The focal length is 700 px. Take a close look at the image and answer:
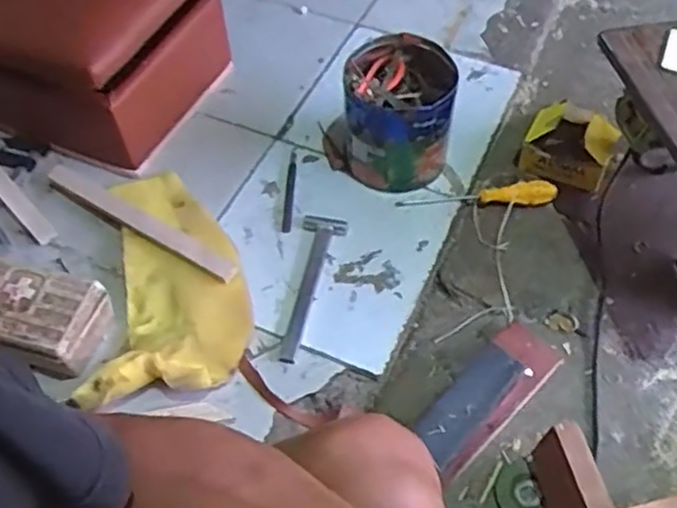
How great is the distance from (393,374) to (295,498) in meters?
0.482

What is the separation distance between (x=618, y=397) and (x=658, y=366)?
0.066 metres

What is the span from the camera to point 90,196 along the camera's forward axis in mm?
944

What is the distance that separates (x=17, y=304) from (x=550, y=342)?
619mm

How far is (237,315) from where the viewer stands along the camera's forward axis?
82.4 centimetres

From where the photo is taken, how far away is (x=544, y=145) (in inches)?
38.77

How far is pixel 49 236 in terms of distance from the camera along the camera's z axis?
924mm

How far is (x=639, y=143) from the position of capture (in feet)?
2.678

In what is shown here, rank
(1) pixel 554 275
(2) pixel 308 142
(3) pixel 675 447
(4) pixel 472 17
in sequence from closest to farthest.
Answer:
(3) pixel 675 447 < (1) pixel 554 275 < (2) pixel 308 142 < (4) pixel 472 17

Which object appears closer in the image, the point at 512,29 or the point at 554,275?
the point at 554,275

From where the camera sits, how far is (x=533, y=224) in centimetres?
95.6

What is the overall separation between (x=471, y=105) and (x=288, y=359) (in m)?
0.491

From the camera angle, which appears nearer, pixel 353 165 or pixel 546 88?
pixel 353 165

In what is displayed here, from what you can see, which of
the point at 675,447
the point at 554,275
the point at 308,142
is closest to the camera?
the point at 675,447

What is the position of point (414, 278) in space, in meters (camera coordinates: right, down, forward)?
(0.098, 0.032, 0.907)

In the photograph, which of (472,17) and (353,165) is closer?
(353,165)

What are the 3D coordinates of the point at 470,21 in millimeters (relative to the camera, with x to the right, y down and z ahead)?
(227, -398, 1204)

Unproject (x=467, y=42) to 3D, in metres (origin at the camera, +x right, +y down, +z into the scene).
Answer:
(0.218, -0.357, 1.185)

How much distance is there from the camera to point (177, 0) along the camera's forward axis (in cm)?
94.6

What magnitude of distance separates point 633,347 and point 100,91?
0.719 m

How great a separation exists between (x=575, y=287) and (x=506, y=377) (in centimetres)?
19.7

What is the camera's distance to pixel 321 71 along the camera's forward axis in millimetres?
1124

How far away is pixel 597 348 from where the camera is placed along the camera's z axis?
2.771 feet
